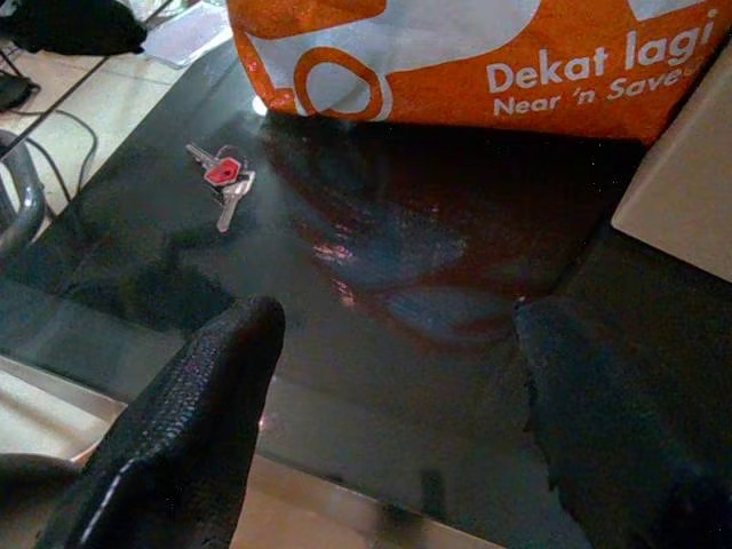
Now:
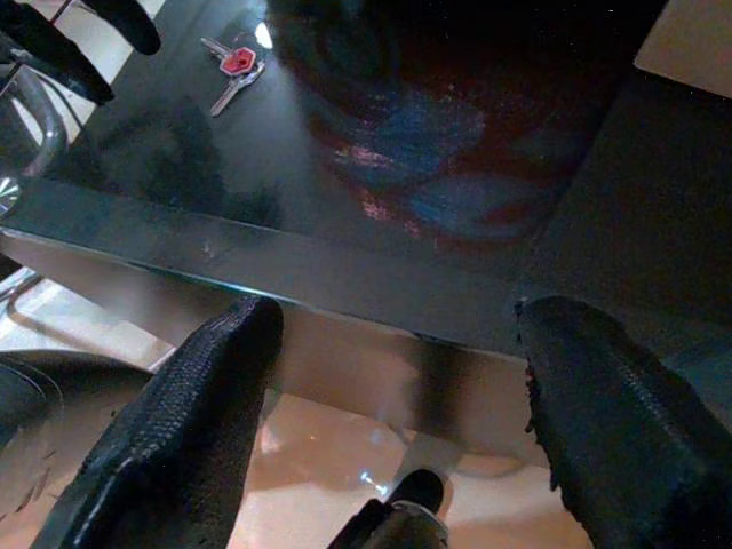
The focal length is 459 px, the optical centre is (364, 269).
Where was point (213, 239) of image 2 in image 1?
hidden
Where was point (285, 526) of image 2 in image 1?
out of view
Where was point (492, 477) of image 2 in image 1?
out of view
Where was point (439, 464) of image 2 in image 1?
out of view
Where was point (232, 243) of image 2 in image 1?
hidden
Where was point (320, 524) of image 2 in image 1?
out of view
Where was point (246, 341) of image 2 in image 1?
on the gripper
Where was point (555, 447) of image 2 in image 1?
on the gripper
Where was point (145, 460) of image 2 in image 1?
on the gripper
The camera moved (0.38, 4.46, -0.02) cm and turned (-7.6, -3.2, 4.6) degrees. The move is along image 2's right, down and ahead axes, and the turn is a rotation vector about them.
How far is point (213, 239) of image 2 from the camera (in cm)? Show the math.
Match in image 1: hidden, so can't triangulate
Estimated depth ≈ 22.7 cm
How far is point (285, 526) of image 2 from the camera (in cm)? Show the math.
Match in image 1: out of view, so can't triangulate
Estimated depth ≈ 67.4 cm
